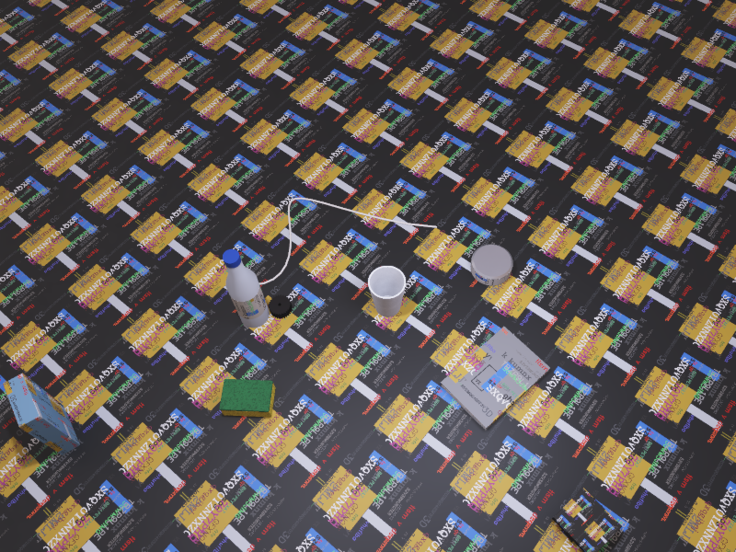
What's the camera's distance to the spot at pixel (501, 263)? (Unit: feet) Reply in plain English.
The depth is 4.7 feet.

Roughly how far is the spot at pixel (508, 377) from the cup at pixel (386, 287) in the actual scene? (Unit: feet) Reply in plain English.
About 1.0 feet.

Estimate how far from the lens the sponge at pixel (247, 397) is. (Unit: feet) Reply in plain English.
Roughly 4.3 feet.

